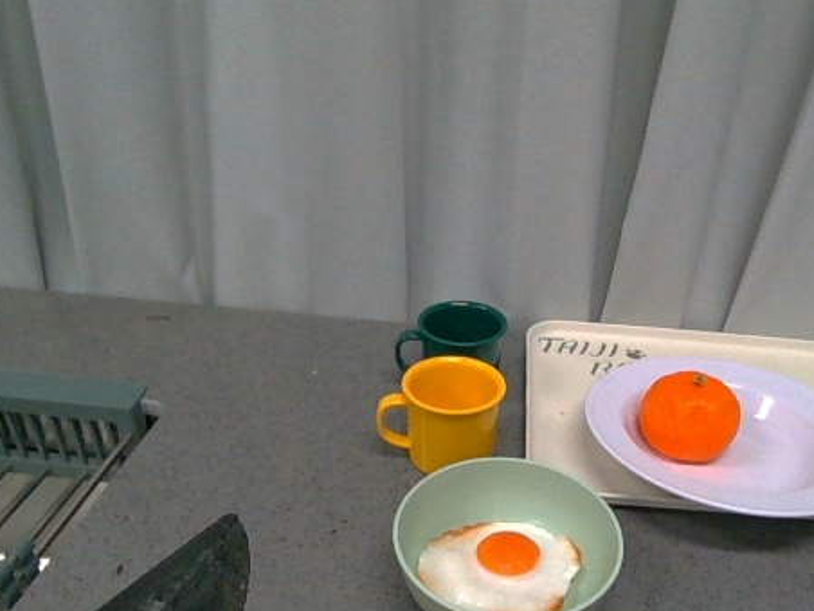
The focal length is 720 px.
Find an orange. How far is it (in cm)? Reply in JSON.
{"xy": [692, 417], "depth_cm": 53.9}
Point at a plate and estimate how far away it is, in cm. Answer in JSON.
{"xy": [802, 456], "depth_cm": 59.1}
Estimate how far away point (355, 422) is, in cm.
60.7
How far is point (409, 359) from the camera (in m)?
0.65
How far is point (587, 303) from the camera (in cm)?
73.3
